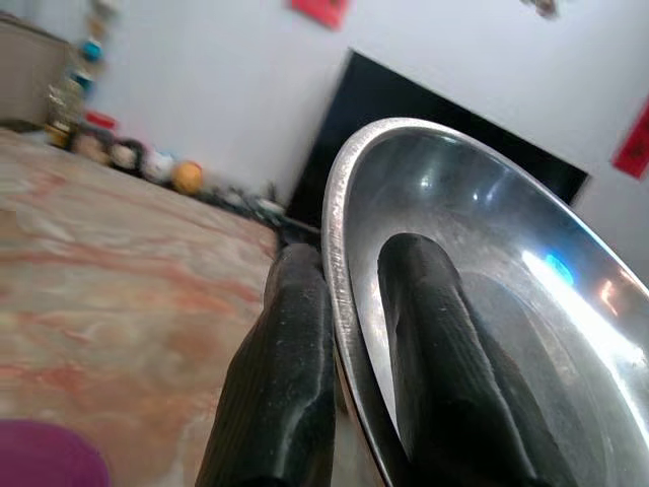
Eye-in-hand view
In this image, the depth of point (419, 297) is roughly 7.4cm.
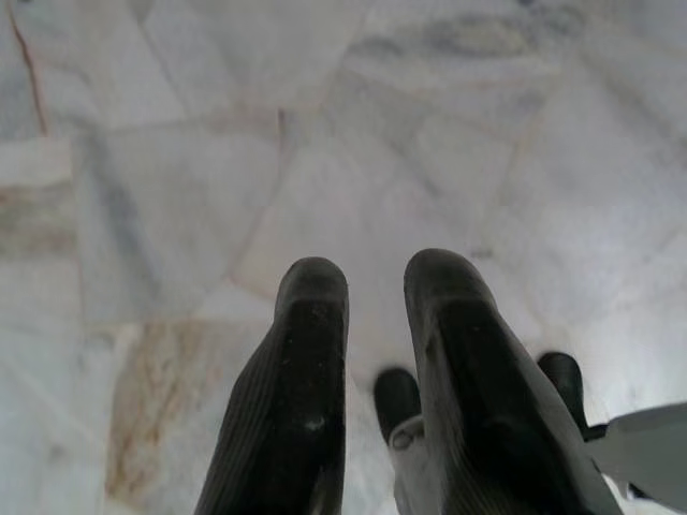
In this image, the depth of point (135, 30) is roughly 73.9cm.
